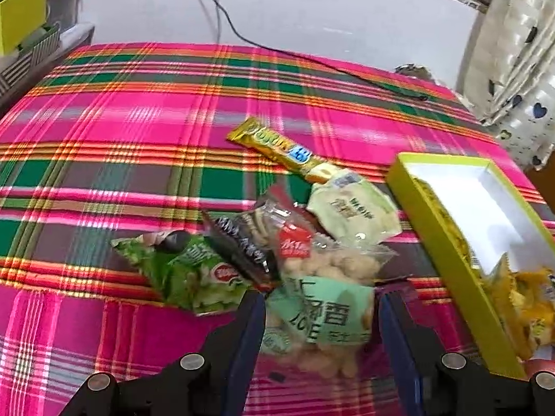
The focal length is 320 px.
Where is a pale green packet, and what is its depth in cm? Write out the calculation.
Location: (320, 309)
Edges: (318, 342), (321, 277)
Size in pixels = √((321 - 318)² + (342 - 277)²) = 65 px
True size ≈ 3.2 cm
Distance from the camera = focal length · true size / size in pixels = 320 · 3.2 / 65 = 15.8 cm
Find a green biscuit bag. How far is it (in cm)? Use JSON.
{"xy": [179, 264], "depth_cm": 17.1}
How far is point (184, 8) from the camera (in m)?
0.591
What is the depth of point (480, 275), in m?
0.252
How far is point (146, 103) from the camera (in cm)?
32.2
